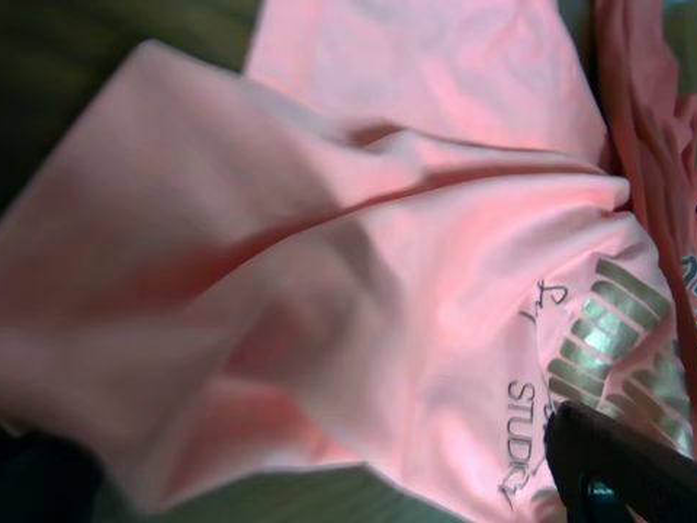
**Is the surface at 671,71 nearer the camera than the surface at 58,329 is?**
No.

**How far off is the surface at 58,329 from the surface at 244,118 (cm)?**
7.1 centimeters.

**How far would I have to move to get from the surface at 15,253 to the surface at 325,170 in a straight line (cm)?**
8.5 centimeters.

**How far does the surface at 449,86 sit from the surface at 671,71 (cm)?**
29.2 centimeters.

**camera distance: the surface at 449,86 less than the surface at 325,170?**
No.

